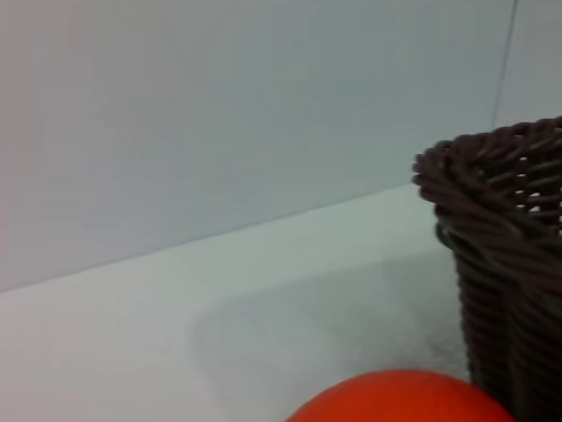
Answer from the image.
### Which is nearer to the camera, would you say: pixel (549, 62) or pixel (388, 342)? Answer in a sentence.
Of pixel (549, 62) and pixel (388, 342), the shallower in depth is pixel (388, 342).

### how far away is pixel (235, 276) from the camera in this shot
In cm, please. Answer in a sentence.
As far as I can tell, pixel (235, 276) is 51 cm from the camera.

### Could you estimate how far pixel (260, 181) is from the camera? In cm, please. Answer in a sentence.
Pixel (260, 181) lies at roughly 54 cm from the camera.

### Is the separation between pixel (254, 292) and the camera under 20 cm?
no

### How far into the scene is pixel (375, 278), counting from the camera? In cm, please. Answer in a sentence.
In this image, the depth of pixel (375, 278) is roughly 51 cm.

